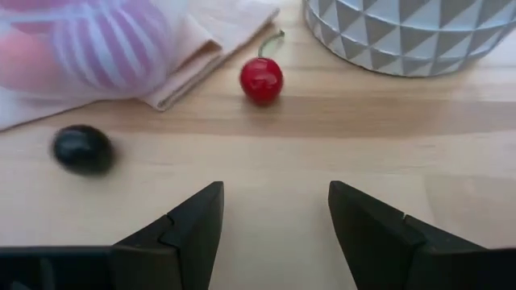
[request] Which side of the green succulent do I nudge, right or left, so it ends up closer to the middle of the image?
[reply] right
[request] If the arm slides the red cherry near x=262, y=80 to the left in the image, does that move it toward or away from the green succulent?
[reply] away from
